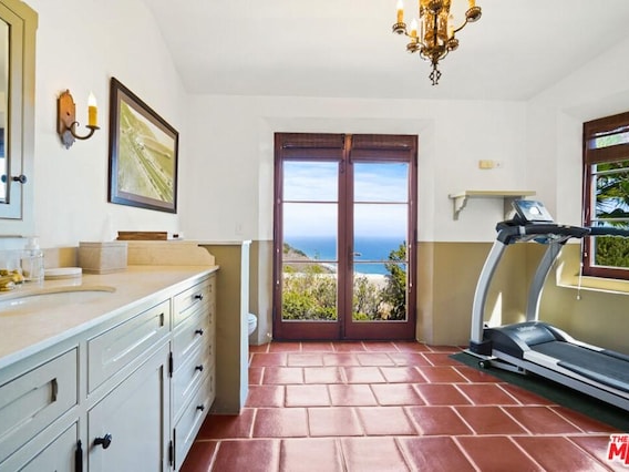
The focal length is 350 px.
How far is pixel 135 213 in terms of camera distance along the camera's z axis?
2363mm

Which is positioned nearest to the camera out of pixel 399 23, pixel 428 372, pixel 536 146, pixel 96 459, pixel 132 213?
pixel 96 459

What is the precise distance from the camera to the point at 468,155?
3678 mm

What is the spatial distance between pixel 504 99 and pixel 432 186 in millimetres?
1170

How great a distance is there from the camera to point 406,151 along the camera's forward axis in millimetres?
3834

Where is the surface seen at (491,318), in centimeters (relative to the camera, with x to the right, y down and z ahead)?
(186, 87, 370)

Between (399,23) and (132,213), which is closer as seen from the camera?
(399,23)

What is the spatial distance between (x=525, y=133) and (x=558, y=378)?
2.46m

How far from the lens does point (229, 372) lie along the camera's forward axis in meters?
2.16

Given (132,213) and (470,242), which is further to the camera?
(470,242)

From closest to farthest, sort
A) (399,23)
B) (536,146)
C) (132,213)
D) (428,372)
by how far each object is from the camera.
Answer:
1. (399,23)
2. (132,213)
3. (428,372)
4. (536,146)

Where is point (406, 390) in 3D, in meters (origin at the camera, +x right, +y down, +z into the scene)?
(0.68, 1.13, 2.56)

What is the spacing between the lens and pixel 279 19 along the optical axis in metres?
2.66

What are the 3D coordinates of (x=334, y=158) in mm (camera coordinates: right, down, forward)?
(220, -837, 3767)

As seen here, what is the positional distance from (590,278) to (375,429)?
261 centimetres

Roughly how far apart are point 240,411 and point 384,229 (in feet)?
7.75

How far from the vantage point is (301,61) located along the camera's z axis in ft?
10.2

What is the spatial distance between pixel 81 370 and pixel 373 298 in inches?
129

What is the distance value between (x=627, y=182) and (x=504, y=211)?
3.19 ft

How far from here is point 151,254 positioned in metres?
2.01

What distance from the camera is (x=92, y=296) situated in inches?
48.7

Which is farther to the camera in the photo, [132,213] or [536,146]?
[536,146]

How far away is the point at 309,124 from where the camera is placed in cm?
367
